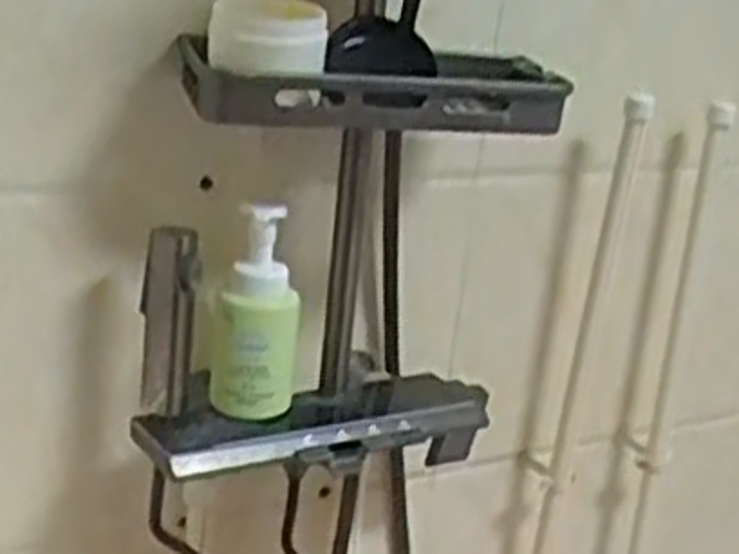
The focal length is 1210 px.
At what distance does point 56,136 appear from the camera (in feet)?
2.824

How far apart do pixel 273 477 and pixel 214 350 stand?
0.144 metres

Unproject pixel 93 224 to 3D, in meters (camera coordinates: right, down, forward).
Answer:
(-0.207, -0.039, 0.899)

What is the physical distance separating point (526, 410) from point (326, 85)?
1.649ft

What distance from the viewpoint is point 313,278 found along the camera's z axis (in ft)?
3.194

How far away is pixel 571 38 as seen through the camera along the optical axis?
3.669ft

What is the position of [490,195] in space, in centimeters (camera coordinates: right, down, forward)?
(11.0, -7.4, 111.0)

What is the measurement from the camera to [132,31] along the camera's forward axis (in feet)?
2.832

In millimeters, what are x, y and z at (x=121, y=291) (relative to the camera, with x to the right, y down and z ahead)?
(-190, 11, 921)

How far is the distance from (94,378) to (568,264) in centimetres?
48.0

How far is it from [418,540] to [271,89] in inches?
24.26

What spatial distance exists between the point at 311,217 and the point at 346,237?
1.64 inches

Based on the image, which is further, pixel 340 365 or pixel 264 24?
pixel 340 365

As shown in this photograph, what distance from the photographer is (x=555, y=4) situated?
1132 millimetres

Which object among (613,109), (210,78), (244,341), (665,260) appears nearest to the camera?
(210,78)

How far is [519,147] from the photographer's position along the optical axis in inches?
42.43

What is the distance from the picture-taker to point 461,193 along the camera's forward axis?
1.103 metres

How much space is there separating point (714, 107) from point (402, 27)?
378 mm

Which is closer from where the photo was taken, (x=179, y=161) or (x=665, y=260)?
(x=179, y=161)

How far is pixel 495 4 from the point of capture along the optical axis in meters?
0.996

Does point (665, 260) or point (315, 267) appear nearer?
point (315, 267)

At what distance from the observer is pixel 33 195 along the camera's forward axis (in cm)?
86.4

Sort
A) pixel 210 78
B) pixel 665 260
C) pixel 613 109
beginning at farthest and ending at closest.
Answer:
pixel 665 260, pixel 613 109, pixel 210 78
